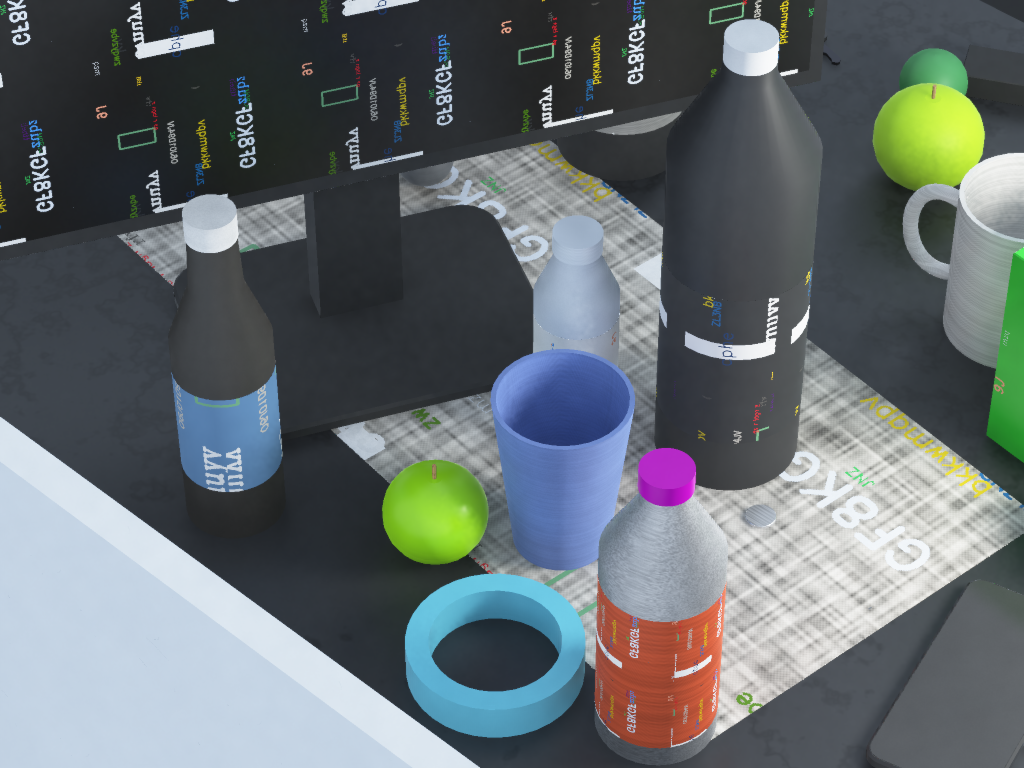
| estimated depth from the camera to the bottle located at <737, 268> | 174 cm |
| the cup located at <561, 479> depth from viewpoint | 176 cm |
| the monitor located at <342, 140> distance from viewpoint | 186 cm |
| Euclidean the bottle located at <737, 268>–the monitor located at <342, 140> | 27 cm |
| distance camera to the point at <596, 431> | 182 cm |
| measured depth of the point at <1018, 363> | 184 cm |
